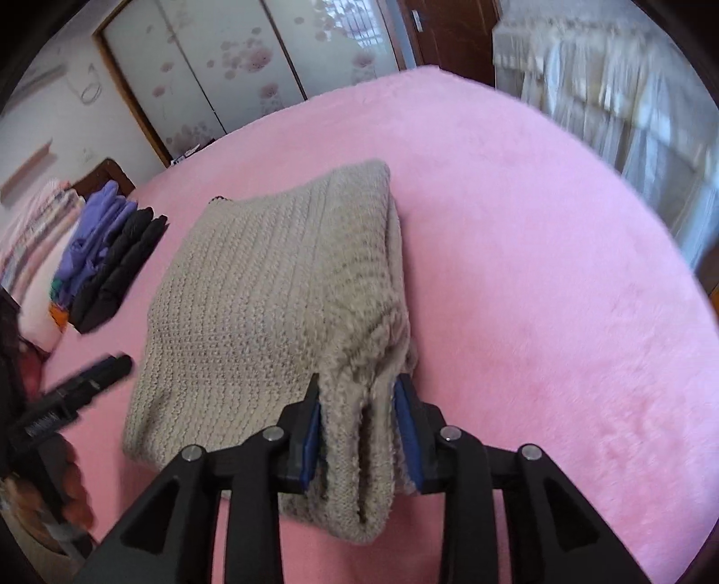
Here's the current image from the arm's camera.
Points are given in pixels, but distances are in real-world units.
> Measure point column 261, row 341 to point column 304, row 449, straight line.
about 10.7 cm
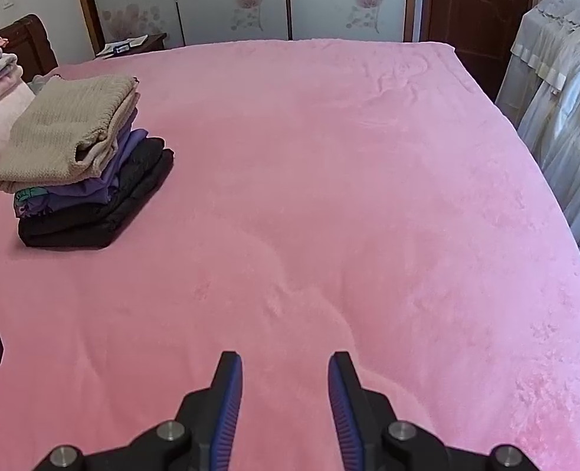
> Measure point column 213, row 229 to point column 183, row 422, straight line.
about 56.0 cm
